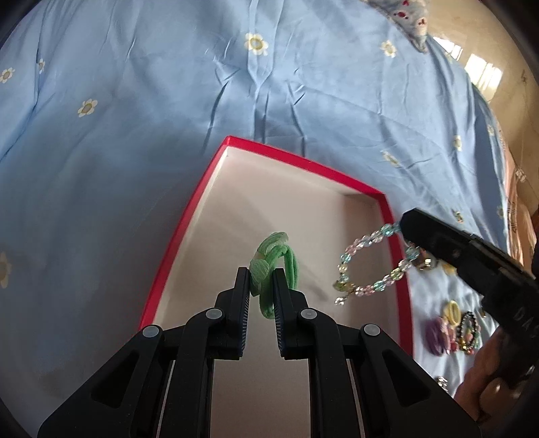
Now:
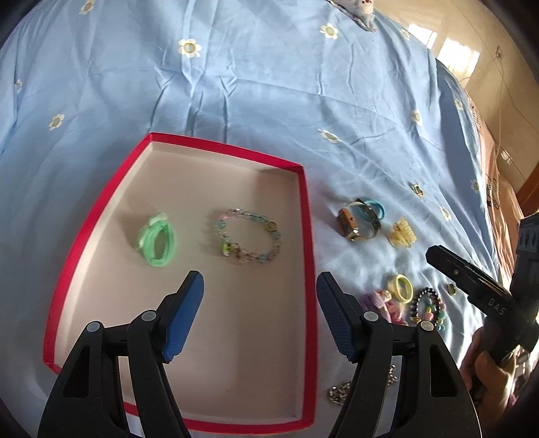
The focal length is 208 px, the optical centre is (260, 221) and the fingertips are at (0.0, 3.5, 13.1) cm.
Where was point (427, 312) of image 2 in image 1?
[468, 334]
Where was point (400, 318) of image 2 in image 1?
[454, 339]
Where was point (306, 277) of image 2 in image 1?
[400, 307]
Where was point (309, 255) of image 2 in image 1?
[402, 286]
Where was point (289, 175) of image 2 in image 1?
[369, 202]
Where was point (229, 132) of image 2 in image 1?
[307, 146]
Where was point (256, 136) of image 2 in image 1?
[335, 155]
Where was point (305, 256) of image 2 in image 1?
[397, 287]
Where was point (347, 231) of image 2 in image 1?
[418, 261]
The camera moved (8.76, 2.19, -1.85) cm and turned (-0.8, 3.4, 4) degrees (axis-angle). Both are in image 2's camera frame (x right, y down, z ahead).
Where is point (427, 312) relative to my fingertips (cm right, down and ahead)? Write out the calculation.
Same point in image 1: (468, 334)
Lens distortion: too large to triangulate
Depth by eye ≈ 18.5 cm
Right of the camera ≈ 21.8 cm
Down from the camera ≈ 11.8 cm
Offset = (right, down, depth) − fingertips = (21.8, 11.8, 18.5) − (0.0, 3.5, 13.1) = (21.8, 8.3, 5.4) cm
Would the fingertips close on that exact spot? no
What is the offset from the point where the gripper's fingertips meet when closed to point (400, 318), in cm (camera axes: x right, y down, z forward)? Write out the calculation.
Same point in image 1: (454, 339)
Lens distortion: too large to triangulate
Depth by eye ≈ 17.1 cm
Right of the camera ≈ 15.4 cm
Down from the camera ≈ 10.6 cm
Offset = (right, down, depth) − fingertips = (15.4, 10.6, 17.1) − (0.0, 3.5, 13.1) = (15.4, 7.1, 4.0) cm
Would the fingertips close on that exact spot? no
